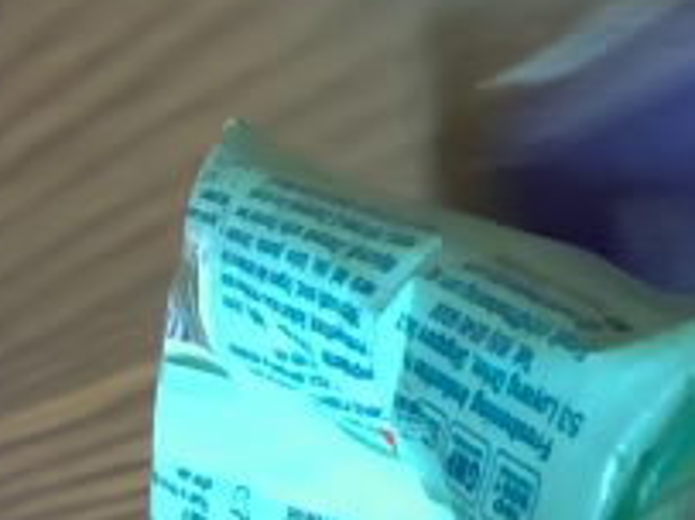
Taking the spot at pixel <460, 124> as the closer one, how much farther is the spot at pixel <63, 210>, in metres? Number only. Answer: 0.052
Which is the more faraway one, the spot at pixel <111, 511> or the spot at pixel <179, 83>? Answer: spot at pixel <111, 511>
Work out how far the spot at pixel <302, 104> is from the camera's viewpoint. Answer in metres. Number only. Answer: 0.224
Estimate how far from the lens the spot at pixel <361, 165> is. Answer in metres. Number only. Answer: 0.223
How far away does the spot at pixel <439, 128> sit from the point where this was shot, in metres? Number only. Answer: 0.213
Estimate, in the real 3D scene, the distance from the spot at pixel <302, 104> to the spot at pixel <439, 128>. Answer in metres. Number only. Answer: 0.029
